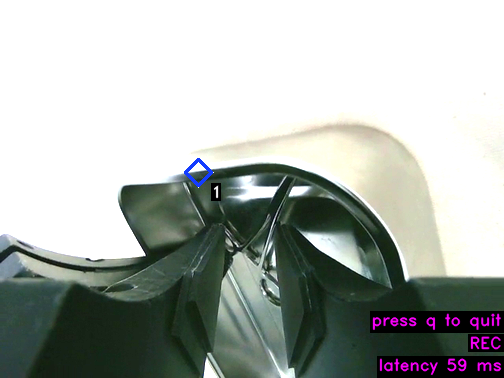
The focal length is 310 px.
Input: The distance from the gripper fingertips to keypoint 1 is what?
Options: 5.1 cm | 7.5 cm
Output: 5.1 cm
